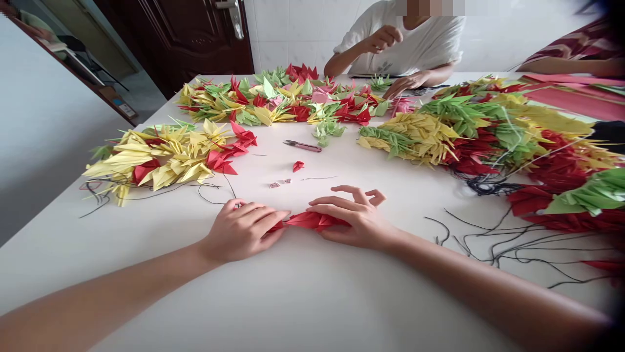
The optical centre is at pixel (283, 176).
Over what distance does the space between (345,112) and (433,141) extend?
260 mm

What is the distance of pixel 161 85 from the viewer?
1.47 metres

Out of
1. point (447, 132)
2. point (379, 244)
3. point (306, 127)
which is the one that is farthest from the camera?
point (306, 127)

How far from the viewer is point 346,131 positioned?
449 mm

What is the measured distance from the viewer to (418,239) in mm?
214

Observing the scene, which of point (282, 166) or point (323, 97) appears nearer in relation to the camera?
point (282, 166)

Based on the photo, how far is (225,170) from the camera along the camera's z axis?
351mm

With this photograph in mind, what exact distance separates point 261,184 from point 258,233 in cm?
14.8

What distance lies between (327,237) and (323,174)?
0.17m

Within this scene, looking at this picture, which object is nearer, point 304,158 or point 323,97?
point 304,158

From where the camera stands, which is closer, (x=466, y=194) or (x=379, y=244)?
(x=379, y=244)

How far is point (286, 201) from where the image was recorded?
28.7 cm

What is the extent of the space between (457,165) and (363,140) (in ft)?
0.68

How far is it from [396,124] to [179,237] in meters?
0.54

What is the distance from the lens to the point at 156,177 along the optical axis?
0.31 meters

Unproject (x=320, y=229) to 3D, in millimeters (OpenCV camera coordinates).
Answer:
(55, 105, 231)

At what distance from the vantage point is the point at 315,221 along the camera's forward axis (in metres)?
0.24

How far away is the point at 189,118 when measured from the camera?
1.638 feet

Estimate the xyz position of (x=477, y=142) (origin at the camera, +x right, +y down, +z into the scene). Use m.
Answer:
(0.400, -0.094, 0.317)

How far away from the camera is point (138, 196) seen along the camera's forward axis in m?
0.31

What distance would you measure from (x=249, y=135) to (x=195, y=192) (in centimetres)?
22.9

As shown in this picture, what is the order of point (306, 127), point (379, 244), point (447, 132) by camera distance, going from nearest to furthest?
point (379, 244)
point (447, 132)
point (306, 127)

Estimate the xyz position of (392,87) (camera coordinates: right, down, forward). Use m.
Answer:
(0.365, -0.393, 0.514)
